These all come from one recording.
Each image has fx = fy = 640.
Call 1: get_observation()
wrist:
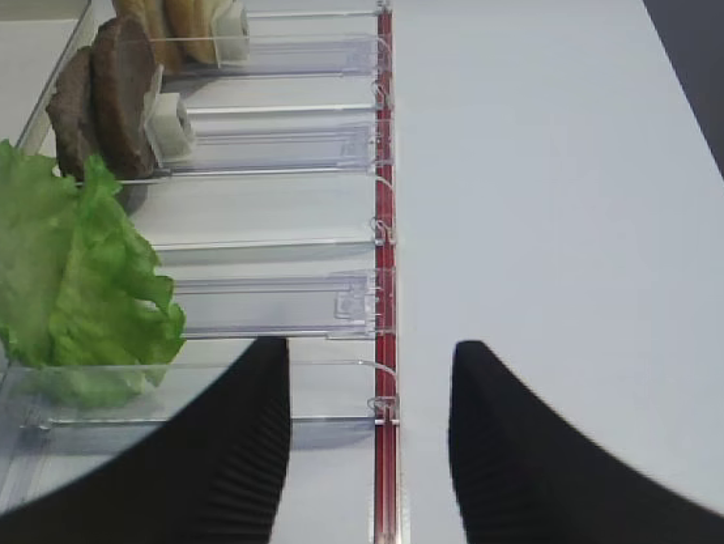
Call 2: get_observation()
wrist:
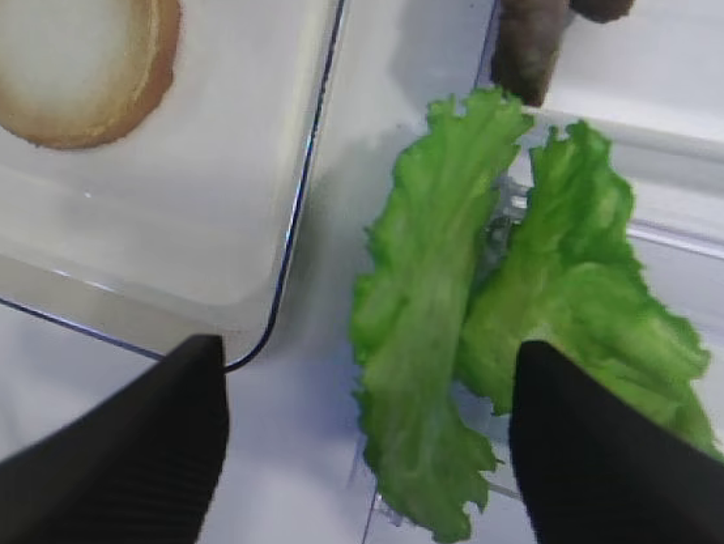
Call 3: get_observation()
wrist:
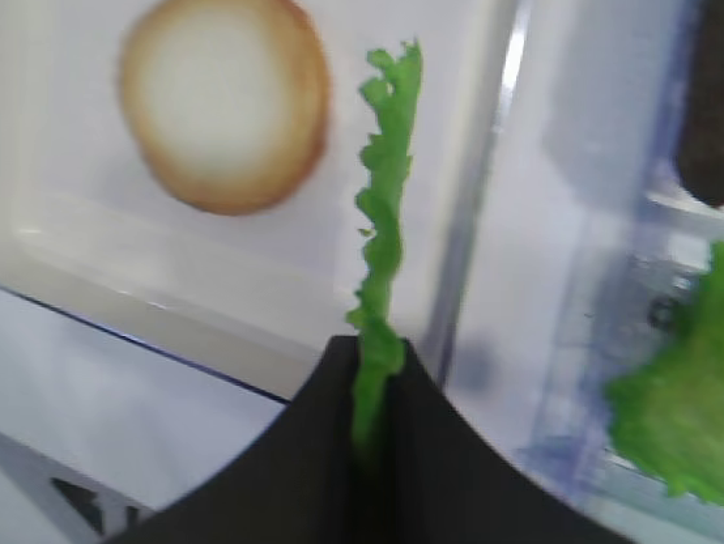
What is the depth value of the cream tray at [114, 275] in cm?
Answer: 31.5
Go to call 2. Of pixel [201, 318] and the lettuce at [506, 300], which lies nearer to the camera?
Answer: lettuce at [506, 300]
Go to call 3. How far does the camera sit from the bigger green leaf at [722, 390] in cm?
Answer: 17.2
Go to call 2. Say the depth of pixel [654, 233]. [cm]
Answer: 21.0
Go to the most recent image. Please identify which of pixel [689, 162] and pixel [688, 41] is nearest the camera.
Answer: pixel [689, 162]
